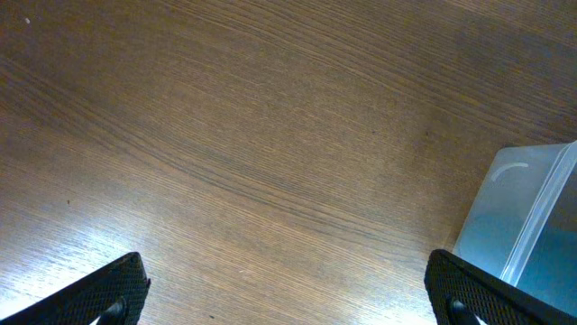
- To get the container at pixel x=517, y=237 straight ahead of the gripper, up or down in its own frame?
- down
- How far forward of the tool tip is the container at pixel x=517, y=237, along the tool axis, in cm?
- approximately 9.4 cm
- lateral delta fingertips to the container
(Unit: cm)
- right: 16.6 cm
